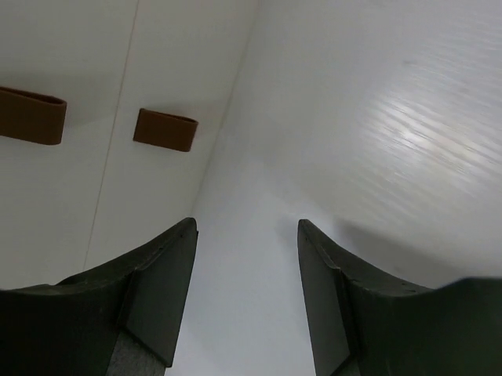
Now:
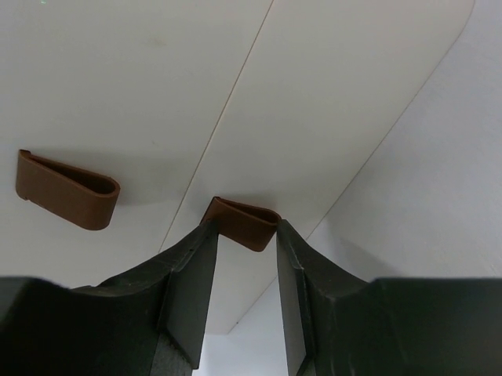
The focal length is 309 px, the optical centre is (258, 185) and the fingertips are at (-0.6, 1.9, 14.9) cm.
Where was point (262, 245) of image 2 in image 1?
[188, 146]
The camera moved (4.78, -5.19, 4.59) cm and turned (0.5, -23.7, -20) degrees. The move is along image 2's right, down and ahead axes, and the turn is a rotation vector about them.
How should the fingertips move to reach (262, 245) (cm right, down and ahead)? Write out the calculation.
In image 1: (188, 146)
Lens distortion: small
Without the rotation = (188, 146) rotated by (-0.5, 23.7, 20) degrees = (332, 149)
Shift in y = 149 - 245 = -96 px
Pixels from centre = 149 - 185 = -36 px
Depth = (focal length * move down - pixels from centre * move ahead) / shift = (309 * (-5.19) - (-36) * 4.59) / (-96) = (-1603.71 - (-165.24)) / (-96) = -1438.47 / (-96) = 15.0 cm
Right of the camera = (x - centre x) * depth / focal length = (262 - 258) * 15.0 / 309 = 0.2 cm
Down from the camera = (y - centre y) * depth / focal length = (245 - 185) * 15.0 / 309 = 2.9 cm
Offset = (right, down, depth) - fingertips = (0.2, 2.9, 15.0) - (-0.6, 1.9, 14.9) = (0.8, 1.0, 0.1) cm
Would closing now pinch that exact spot? yes
